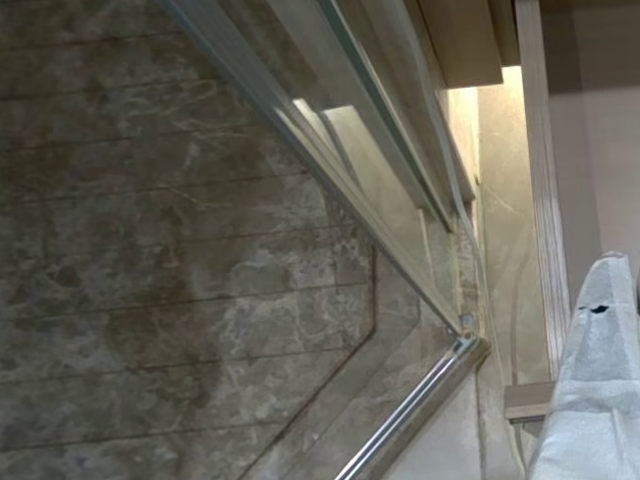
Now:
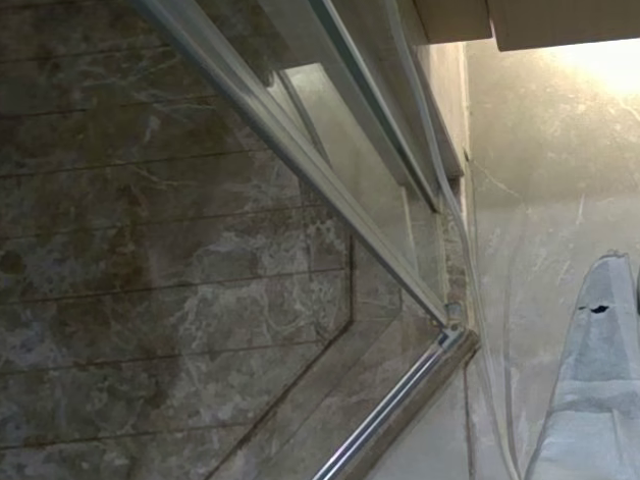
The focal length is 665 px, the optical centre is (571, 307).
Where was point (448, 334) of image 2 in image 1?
[462, 342]
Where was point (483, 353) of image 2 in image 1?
[493, 358]
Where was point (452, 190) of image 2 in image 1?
[466, 211]
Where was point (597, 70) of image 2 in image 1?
hidden
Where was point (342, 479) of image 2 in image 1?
[368, 471]
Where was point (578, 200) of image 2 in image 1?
hidden
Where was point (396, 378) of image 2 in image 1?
[416, 381]
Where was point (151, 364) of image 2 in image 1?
[195, 368]
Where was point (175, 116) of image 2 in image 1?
[212, 143]
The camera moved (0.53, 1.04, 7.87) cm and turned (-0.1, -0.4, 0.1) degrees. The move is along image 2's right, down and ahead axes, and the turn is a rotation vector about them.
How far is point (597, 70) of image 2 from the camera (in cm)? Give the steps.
Match in image 1: hidden, so can't triangulate
Depth ~ 78.2 cm
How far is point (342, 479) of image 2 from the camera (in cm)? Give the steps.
Match in image 1: (368, 471)
Lens distortion: small
With the camera's turn undone = (368, 471) rotated by (0.1, 0.4, -0.1) degrees = (373, 470)
Shift in x = 373 - 342 = 31 px
Pixels from centre = 373 - 571 = -198 px
Depth = (focal length * move right - pixels from centre * move ahead) / shift = (665 * 0.53 - (-198) * 7.87) / 31 = (352.45 - (-1558.26)) / 31 = 1910.71 / 31 = 61.6 cm
